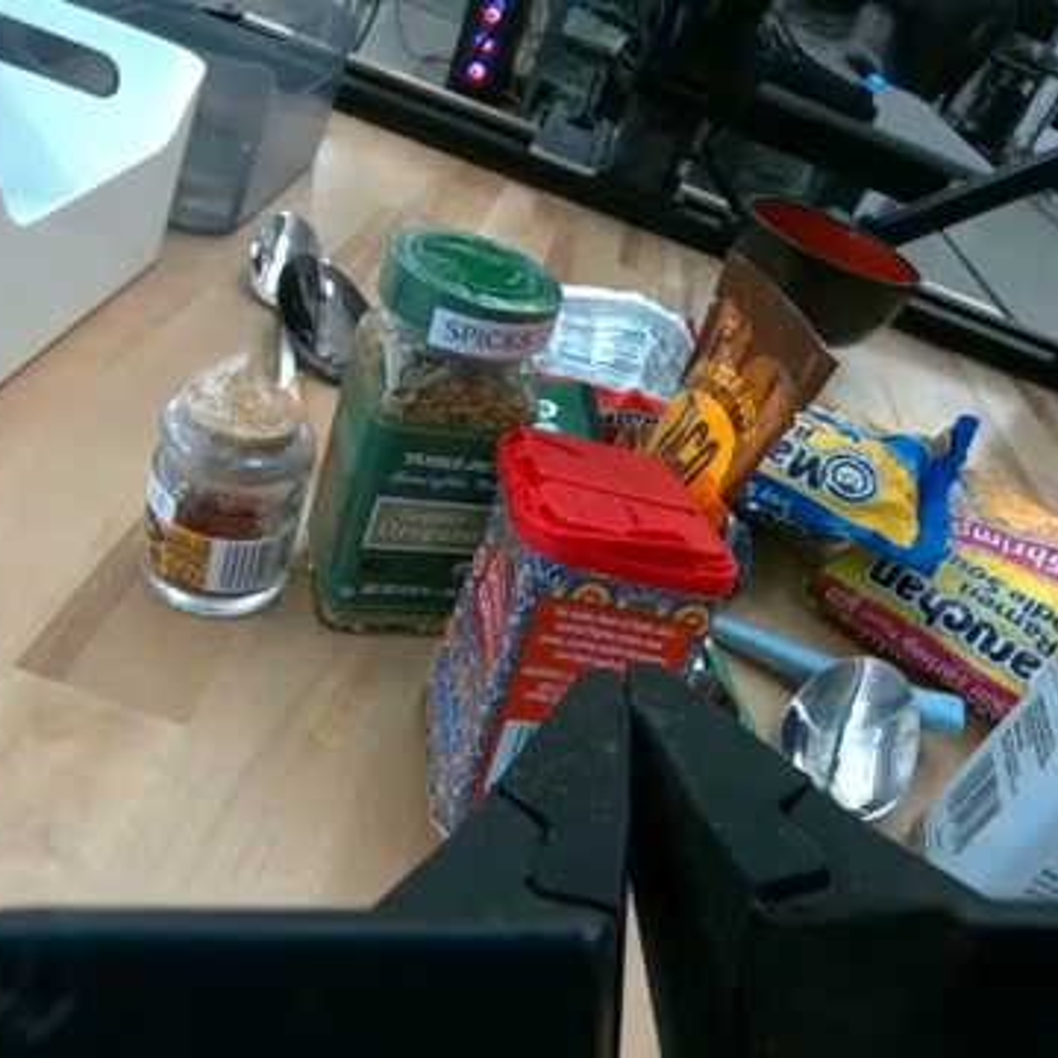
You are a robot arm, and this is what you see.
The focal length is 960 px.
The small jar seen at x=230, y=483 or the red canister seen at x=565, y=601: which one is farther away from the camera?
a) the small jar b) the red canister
a
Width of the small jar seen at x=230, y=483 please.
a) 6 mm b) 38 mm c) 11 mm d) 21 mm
b
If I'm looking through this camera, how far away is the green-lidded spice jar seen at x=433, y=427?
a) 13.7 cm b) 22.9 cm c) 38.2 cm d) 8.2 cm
b
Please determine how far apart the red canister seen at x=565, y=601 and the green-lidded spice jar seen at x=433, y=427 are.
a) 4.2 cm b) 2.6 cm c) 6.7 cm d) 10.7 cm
c
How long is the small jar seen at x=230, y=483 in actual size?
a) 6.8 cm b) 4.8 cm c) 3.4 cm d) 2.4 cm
a
